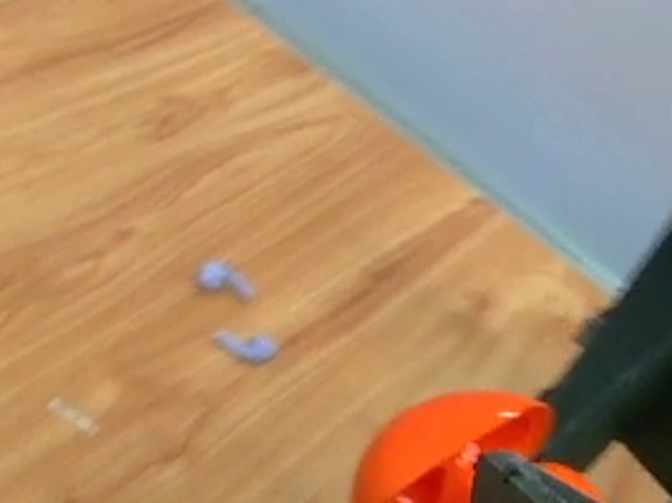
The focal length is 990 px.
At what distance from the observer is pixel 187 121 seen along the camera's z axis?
65.2 centimetres

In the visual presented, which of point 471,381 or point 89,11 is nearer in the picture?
point 471,381

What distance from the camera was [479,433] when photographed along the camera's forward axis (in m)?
0.185

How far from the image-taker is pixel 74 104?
0.616 metres

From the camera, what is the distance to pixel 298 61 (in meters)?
0.763

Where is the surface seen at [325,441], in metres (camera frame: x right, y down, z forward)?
(-0.006, 0.098, 0.505)

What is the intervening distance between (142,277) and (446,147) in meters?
0.382

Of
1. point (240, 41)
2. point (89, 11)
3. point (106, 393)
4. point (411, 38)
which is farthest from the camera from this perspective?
point (411, 38)

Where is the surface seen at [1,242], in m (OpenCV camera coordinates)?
(-0.178, -0.005, 0.509)

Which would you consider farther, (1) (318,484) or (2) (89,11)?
(2) (89,11)

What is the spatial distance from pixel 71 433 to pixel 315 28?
1.705ft

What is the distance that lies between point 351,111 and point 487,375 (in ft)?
0.797

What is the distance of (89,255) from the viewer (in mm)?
529

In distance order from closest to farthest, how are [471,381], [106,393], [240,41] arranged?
[106,393]
[471,381]
[240,41]

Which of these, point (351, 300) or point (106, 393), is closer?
point (106, 393)

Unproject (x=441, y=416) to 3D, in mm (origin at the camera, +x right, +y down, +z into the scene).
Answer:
(20, 31, 189)

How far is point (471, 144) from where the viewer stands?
0.834m

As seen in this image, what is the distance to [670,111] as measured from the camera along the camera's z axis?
74.3 centimetres

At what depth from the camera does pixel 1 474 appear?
16.24 inches

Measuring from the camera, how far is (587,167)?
791mm

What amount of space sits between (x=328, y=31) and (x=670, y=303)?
688 mm

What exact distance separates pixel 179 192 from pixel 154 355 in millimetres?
134

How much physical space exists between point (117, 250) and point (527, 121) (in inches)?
15.25
